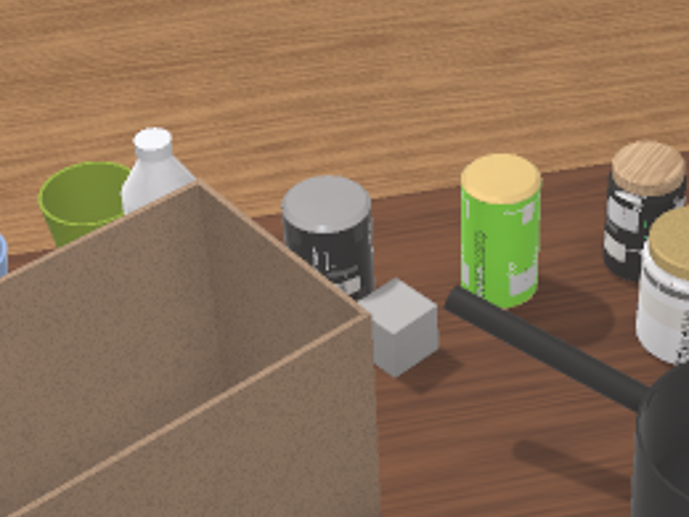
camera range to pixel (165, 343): 1.33 metres
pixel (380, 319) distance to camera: 1.40 metres
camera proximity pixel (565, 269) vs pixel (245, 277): pixel (245, 277)
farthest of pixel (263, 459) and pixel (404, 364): pixel (404, 364)
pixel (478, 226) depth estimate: 1.43 metres
